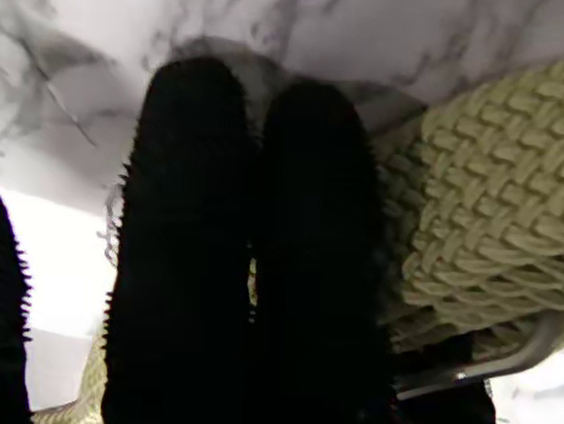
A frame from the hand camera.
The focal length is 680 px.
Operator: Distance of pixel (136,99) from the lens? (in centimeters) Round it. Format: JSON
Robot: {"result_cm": 12}
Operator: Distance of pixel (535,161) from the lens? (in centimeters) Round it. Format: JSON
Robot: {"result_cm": 10}
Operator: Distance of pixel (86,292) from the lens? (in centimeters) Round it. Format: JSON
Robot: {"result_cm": 18}
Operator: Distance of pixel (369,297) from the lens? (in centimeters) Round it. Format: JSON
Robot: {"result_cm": 10}
